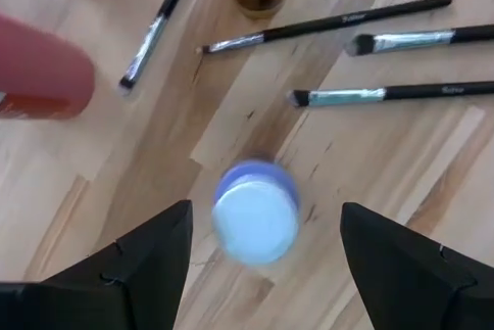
If the small purple paint bottle stays put, does the brushes need a nudge closer to the camera or farther from the camera to meet it?
Closer
Image-space vertical direction needed to move the small purple paint bottle onto the brushes: up or down?
Up
Answer right or left: which side of the brushes is the gripper on in the image?
Left
I'm trying to figure out the layout here. Is the small purple paint bottle on the left or the right of the brushes in the photo?
Left
